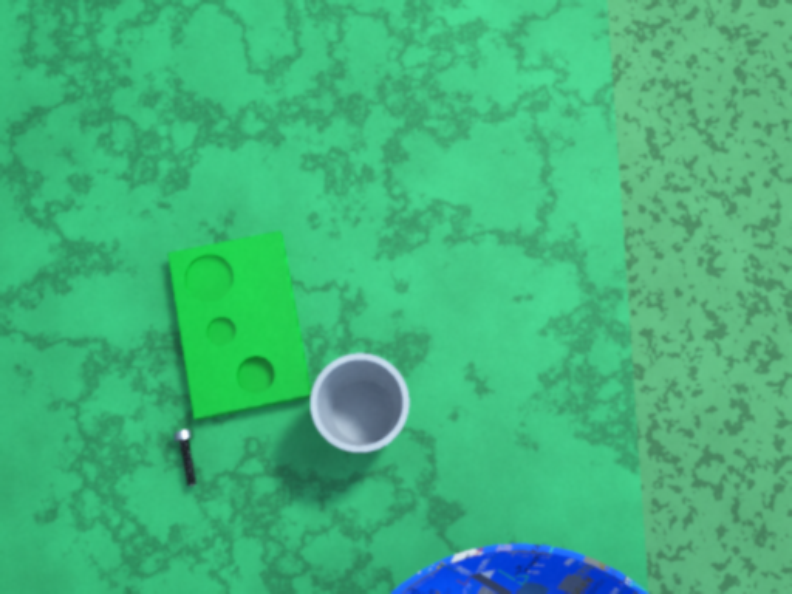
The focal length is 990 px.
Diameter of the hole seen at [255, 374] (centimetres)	2.0
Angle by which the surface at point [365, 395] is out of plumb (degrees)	90
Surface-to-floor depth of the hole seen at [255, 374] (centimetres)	0.7
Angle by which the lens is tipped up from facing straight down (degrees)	12
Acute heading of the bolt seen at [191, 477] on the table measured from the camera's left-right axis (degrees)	77
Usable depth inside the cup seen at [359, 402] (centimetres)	4.5
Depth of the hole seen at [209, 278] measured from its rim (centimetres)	0.4
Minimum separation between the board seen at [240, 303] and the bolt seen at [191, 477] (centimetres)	0.5
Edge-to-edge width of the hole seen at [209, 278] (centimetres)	2.7
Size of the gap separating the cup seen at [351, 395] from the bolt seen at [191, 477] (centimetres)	7.0
